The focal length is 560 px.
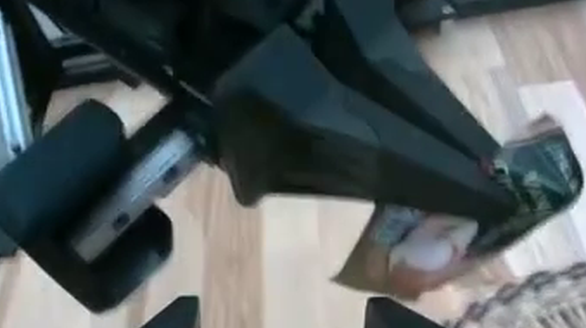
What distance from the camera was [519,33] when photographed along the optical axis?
1.789 feet

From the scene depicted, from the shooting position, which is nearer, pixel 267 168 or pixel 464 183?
pixel 464 183

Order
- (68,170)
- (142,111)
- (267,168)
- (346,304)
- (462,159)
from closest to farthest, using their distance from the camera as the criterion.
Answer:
(68,170), (462,159), (267,168), (346,304), (142,111)

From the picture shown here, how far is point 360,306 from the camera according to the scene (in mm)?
382

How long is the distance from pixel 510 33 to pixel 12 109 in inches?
18.84

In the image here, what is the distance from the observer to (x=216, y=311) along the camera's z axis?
1.293 ft

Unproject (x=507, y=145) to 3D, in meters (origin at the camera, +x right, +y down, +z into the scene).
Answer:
(0.053, -0.004, 0.149)

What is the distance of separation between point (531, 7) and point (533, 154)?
0.474 metres

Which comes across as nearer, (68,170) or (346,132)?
(68,170)

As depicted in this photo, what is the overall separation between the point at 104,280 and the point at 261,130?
0.064 meters

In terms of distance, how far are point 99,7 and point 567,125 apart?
0.397 m

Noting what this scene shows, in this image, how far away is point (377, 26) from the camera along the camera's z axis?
0.163 meters

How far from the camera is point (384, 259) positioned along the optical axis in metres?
0.173

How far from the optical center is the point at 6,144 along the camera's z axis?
550 millimetres

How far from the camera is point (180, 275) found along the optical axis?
0.419 metres

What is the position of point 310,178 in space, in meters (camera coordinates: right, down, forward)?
(0.005, 0.005, 0.170)

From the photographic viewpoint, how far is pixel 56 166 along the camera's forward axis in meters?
0.127

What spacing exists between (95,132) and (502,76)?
445 millimetres

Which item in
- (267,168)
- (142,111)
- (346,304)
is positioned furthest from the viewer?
(142,111)

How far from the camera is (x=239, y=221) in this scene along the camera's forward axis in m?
0.446

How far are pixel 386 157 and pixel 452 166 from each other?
0.016 m

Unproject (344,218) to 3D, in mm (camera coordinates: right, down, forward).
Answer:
(38, 42, 433)

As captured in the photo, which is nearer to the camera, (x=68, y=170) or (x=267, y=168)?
(x=68, y=170)
